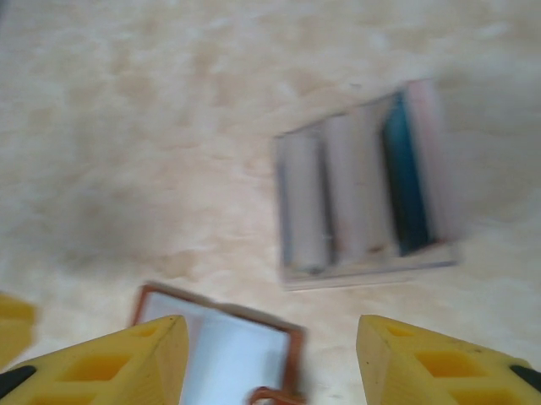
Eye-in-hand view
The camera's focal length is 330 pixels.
**Question:** does point (x=57, y=76) sit closer to the lens than point (x=428, y=35) does
Answer yes or no.
**Answer:** No

**Question:** Which of point (x=234, y=391) or point (x=103, y=20) is the shorter distance from the camera?
**Answer:** Point (x=234, y=391)

**Question:** Between point (x=103, y=20) and point (x=428, y=35), how far is it?
**Answer:** ~41.8 cm

**Question:** Can you tell me which is farther away, point (x=295, y=332) or point (x=38, y=112)?
**Answer:** Point (x=38, y=112)

**Question:** Camera-to-point (x=476, y=36) range?
**Answer:** ~24.3 cm

**Question:** Can you estimate how far point (x=38, y=112) is from point (x=57, y=76)?
**Answer:** ~5.8 cm

